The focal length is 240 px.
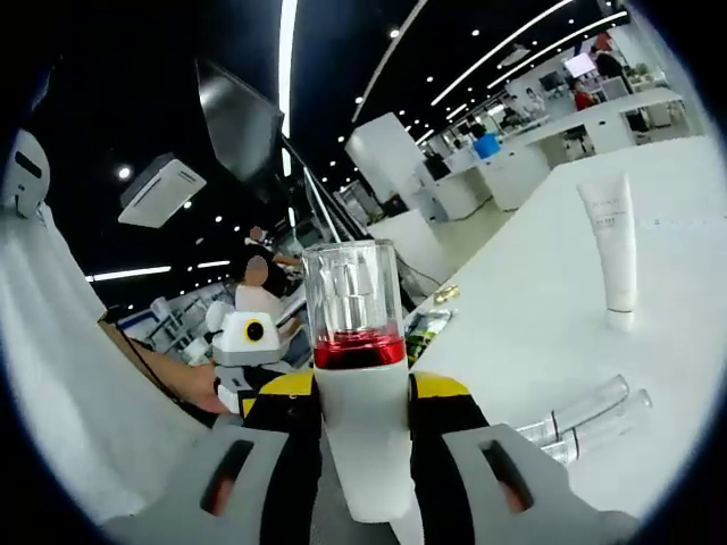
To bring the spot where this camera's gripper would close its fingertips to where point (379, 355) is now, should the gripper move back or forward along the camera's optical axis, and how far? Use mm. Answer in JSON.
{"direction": "back", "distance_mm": 39}

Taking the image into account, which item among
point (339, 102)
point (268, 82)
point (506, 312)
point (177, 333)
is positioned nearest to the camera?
point (506, 312)

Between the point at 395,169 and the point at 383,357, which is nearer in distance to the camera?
the point at 383,357

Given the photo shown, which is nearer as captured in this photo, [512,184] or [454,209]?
[512,184]

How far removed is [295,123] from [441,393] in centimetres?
398.6

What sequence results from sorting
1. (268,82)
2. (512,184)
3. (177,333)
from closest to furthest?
(268,82)
(512,184)
(177,333)

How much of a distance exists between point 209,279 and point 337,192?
3.644 metres

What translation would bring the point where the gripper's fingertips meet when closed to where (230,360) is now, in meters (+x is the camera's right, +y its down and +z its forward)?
(-0.158, 0.046, 0.090)

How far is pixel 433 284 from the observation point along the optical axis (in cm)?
213.9

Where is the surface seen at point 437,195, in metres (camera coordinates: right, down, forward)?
(1.172, -1.160, 3.642)

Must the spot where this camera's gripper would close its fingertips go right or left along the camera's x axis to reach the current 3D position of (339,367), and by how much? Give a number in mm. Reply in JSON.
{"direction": "left", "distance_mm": 22}

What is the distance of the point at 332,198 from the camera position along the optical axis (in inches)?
28.26

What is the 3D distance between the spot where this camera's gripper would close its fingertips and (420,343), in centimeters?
32.5

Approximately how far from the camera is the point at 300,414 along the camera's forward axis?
0.069 m

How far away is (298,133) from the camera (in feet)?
11.378

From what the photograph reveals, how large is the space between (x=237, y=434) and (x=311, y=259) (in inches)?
2.81

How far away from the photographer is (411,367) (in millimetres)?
384

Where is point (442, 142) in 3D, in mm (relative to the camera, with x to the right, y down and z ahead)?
(1804, -2929, 4878)

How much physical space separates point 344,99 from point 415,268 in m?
3.030

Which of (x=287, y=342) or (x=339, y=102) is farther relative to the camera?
(x=339, y=102)

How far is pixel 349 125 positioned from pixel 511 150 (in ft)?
10.660

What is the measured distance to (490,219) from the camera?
2.799 meters

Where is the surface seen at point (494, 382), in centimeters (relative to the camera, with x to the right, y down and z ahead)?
(16.5, 14.6, 24.9)

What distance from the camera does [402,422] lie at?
0.087 m

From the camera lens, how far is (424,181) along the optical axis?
12.540 feet

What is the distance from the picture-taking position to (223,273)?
4870mm

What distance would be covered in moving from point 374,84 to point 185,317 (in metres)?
5.804
